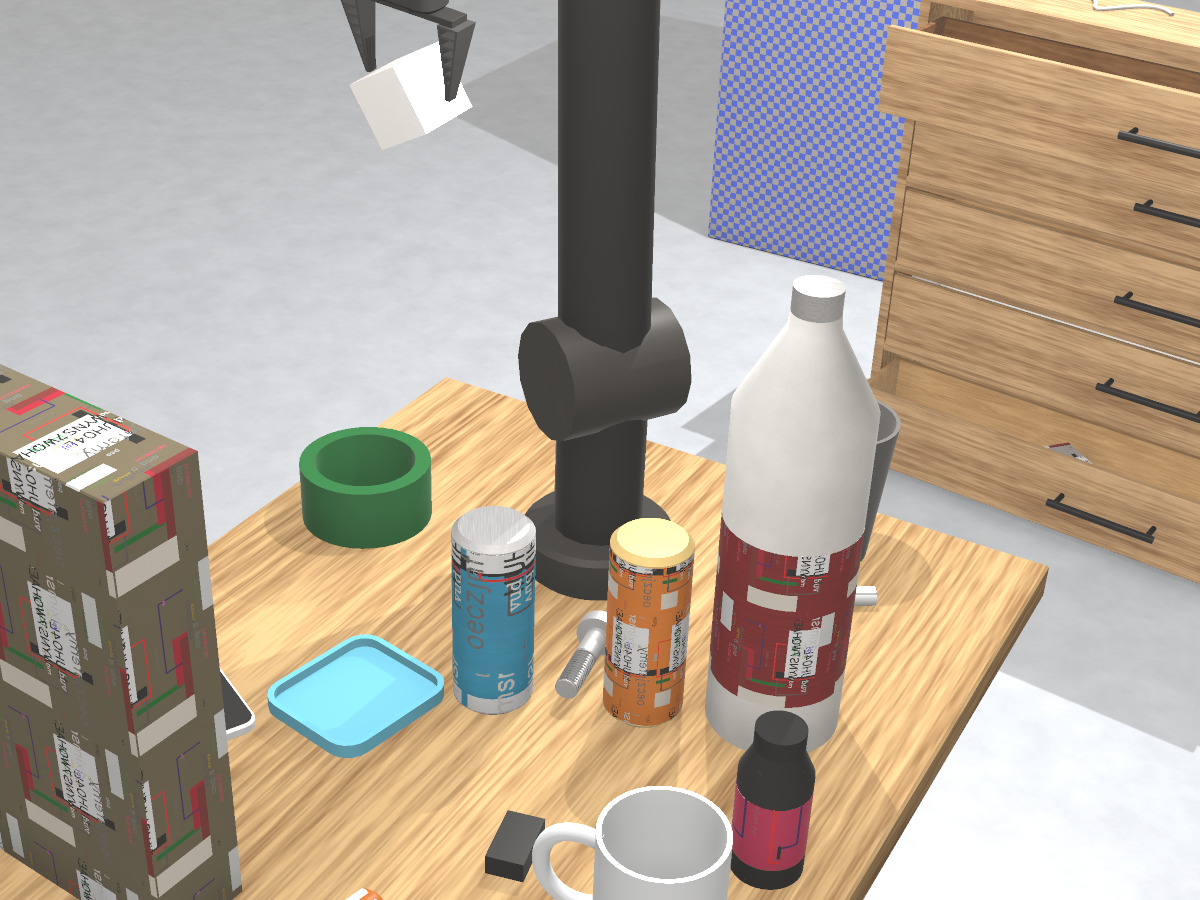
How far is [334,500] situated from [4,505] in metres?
0.435

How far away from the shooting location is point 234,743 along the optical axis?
3.508 ft

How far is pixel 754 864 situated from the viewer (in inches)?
38.16

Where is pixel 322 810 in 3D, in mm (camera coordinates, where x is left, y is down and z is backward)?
(168, 219, -1020)

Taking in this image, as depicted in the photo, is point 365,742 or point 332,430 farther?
point 332,430

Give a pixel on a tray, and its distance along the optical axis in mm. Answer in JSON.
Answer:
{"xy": [355, 695], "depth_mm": 1109}

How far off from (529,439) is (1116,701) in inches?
41.58

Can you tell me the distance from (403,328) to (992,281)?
3.395 feet

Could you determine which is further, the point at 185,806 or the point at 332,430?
the point at 332,430

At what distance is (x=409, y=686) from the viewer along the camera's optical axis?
3.672 ft

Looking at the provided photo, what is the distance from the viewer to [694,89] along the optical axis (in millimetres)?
4088

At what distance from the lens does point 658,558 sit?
1.028 metres

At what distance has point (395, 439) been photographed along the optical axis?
1308mm

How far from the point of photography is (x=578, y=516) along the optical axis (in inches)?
47.45

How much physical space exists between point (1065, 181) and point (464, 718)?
1.532 m

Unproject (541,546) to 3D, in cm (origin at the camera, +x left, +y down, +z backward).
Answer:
(4.2, 7.0, -121.2)

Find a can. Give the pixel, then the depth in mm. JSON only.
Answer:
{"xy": [647, 621], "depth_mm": 1047}

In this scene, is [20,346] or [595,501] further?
[20,346]

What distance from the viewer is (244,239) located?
10.614 ft
